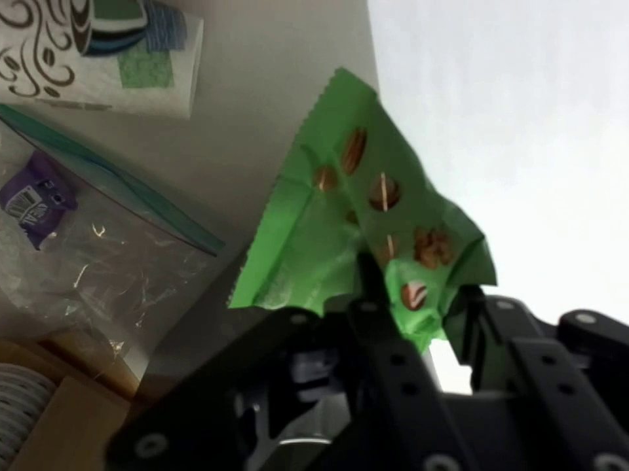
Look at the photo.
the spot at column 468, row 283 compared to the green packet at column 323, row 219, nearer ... spot at column 468, row 283
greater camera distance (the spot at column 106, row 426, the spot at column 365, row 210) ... spot at column 106, row 426
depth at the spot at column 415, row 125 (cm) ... 34
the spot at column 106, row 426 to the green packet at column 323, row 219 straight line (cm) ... 33
